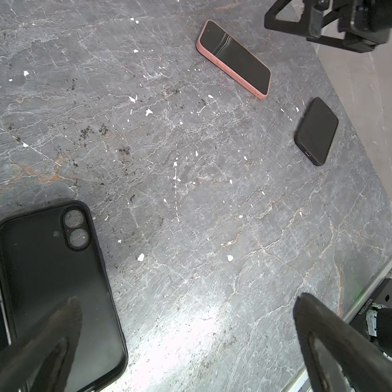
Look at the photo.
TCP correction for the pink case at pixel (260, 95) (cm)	right: 12.7, then up: 4.9
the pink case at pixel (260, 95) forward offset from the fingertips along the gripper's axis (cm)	35.6
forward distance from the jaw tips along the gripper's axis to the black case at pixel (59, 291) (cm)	7.0
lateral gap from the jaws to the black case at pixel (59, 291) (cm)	left: 11.3
